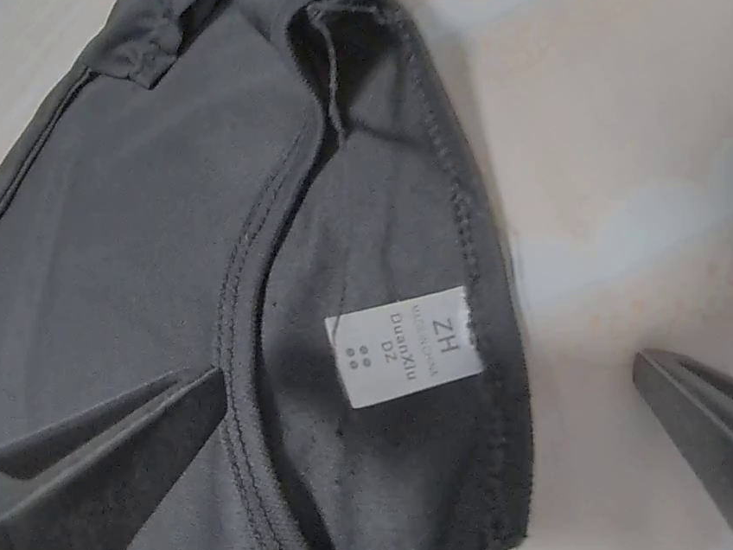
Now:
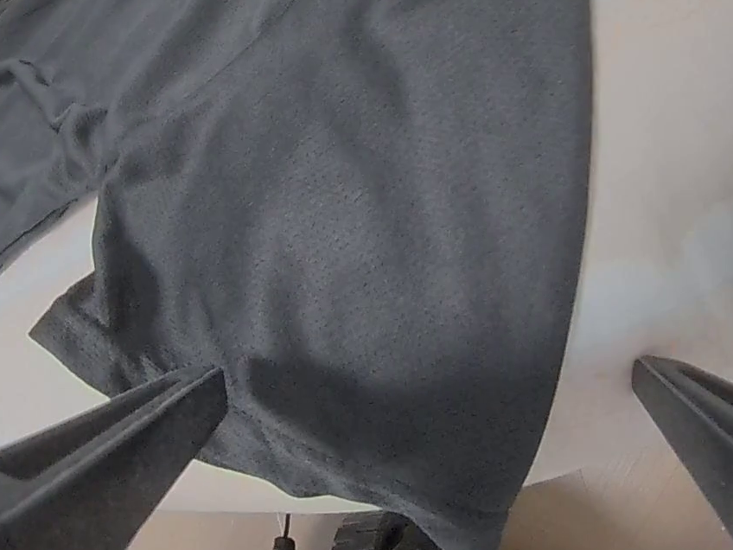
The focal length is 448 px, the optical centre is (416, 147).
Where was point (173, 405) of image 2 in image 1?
on the gripper
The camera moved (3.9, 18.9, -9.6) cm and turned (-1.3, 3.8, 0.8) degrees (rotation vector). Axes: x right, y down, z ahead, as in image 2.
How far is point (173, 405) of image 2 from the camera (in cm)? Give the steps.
In image 1: it moves with the camera, so can't triangulate
Depth by eye ≈ 7.0 cm
